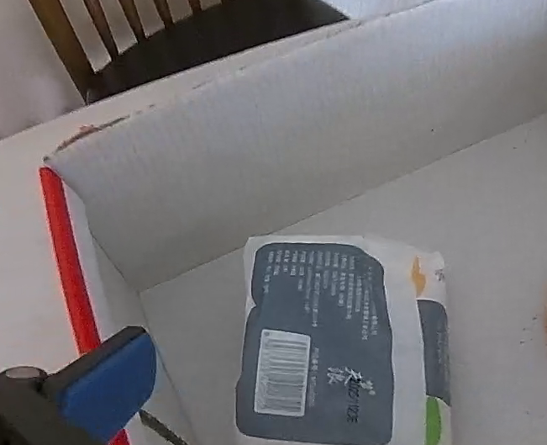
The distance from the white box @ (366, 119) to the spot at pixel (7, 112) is 101.9 centimetres.
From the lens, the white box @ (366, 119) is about 29.9 centimetres away.
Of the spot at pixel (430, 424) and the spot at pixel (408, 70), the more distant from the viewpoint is the spot at pixel (408, 70).
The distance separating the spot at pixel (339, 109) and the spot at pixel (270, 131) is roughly 3.4 centimetres.
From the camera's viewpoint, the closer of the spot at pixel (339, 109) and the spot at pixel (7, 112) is the spot at pixel (339, 109).
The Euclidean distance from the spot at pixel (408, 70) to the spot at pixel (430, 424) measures 16.0 centimetres.
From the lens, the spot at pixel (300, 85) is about 27.0 centimetres away.
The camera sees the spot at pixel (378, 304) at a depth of 25.9 centimetres.
